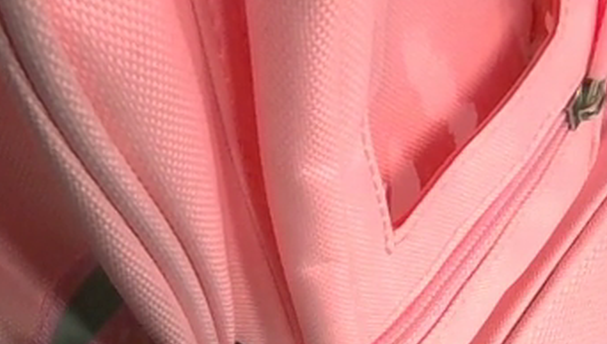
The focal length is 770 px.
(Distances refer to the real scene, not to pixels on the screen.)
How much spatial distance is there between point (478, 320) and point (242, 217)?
0.082m

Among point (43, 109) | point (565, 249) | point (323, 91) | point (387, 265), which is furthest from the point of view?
point (565, 249)

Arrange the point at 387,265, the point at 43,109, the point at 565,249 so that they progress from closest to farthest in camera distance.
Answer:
the point at 43,109
the point at 387,265
the point at 565,249

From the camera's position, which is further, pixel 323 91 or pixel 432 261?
pixel 432 261

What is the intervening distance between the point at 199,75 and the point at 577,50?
11.9 cm

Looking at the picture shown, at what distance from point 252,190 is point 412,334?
0.056 metres

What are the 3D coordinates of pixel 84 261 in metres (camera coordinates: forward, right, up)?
(0.112, -0.033, -0.013)

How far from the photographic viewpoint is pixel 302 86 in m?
0.114

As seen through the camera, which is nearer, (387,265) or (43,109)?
(43,109)

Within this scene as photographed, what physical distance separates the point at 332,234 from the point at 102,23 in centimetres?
5.4

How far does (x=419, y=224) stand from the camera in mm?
160

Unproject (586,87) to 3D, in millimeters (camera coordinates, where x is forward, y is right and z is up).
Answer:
(206, 72, 21)

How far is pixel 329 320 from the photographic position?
13.4cm

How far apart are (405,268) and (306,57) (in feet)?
0.199

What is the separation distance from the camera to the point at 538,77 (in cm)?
18.6

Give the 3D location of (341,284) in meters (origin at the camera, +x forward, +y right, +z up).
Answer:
(0.134, 0.007, -0.020)

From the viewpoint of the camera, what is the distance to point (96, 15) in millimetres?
93

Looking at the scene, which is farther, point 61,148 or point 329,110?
point 329,110

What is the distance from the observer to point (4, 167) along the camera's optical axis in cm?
10.7

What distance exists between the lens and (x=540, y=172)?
0.193 meters

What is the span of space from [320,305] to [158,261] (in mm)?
36

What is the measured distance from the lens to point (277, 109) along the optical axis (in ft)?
0.380

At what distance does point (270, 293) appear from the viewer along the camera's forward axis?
13.3cm
